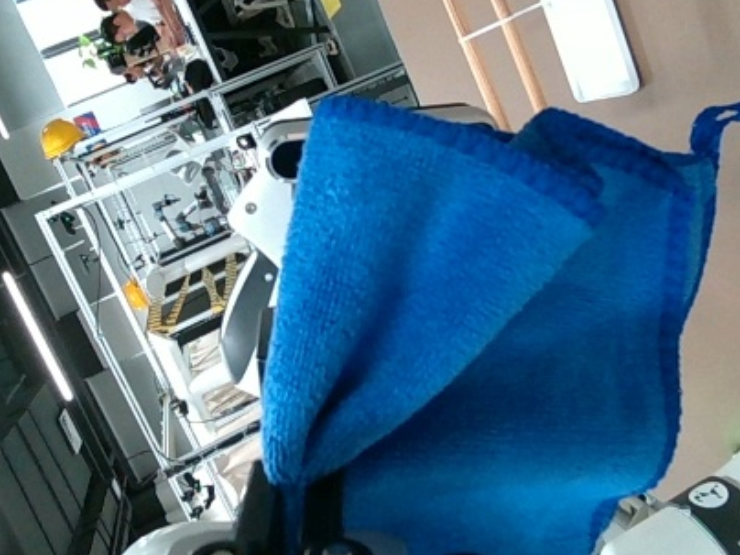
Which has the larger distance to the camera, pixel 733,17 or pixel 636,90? From the camera's viewpoint, the farther of pixel 733,17 and pixel 636,90 is pixel 636,90.
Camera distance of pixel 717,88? Relative to the camera, pixel 717,88 sits at a depth of 0.617 meters.
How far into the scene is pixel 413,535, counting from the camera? Along the camera's viewing axis, pixel 413,535 is 0.159 meters out.
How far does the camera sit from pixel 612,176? In camera coordinates, pixel 612,176 has a depth of 0.165 meters.
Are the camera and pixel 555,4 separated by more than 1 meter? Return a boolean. false
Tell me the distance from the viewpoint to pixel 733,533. Pixel 733,533 lies at roughly 0.661 meters from the camera.
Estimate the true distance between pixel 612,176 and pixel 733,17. The 3D distance between pixel 612,176 and pixel 733,17 comes to 0.503 meters.
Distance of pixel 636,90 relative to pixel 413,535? The segment joining pixel 413,535 and pixel 636,90 has a length of 0.646 meters.
